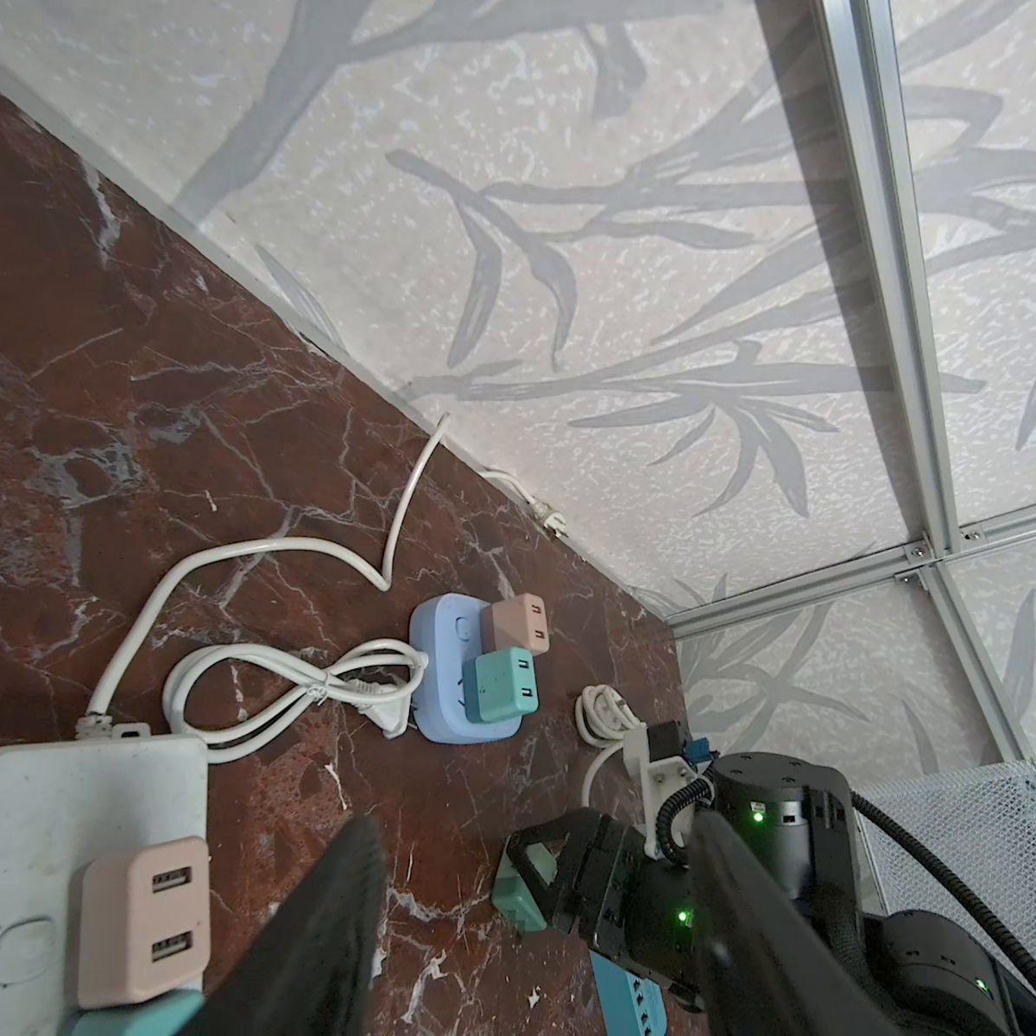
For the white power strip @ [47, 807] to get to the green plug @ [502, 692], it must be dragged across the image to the right.
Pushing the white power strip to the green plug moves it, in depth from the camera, farther
